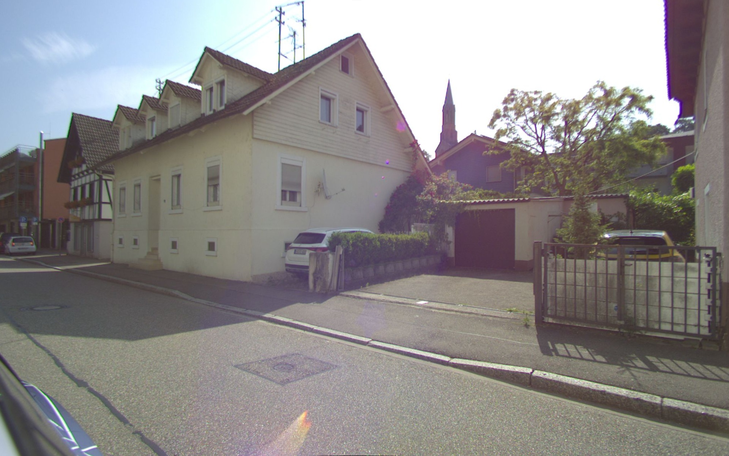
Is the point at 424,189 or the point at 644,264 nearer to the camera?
the point at 644,264

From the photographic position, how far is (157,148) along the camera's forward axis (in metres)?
16.6

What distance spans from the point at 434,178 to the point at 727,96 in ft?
43.1

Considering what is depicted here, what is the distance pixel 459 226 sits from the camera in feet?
48.1

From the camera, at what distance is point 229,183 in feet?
40.9

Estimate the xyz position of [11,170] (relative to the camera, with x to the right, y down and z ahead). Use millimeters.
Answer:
(-41900, -6545, 45727)

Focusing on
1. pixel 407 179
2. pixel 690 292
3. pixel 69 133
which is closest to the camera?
pixel 690 292

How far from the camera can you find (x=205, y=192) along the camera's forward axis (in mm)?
13531

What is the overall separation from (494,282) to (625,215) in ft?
29.1

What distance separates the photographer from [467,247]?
47.4 feet

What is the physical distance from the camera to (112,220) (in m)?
20.2

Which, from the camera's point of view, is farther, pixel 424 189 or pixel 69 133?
pixel 69 133

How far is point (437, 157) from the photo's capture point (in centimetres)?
3098

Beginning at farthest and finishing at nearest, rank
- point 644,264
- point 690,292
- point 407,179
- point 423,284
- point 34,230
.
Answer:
point 34,230
point 407,179
point 423,284
point 644,264
point 690,292

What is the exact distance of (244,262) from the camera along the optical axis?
11.7 m

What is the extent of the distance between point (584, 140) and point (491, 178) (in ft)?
25.3

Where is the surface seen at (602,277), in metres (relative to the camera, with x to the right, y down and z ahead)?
(3.71, 0.76, 5.77)

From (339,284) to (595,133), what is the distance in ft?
60.0

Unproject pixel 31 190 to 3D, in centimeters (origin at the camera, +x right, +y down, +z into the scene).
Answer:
(-3526, -382, 4083)

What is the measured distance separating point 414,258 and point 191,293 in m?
6.94

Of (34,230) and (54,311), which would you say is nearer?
(54,311)

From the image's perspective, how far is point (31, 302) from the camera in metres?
8.69

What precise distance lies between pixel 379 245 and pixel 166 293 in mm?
6123
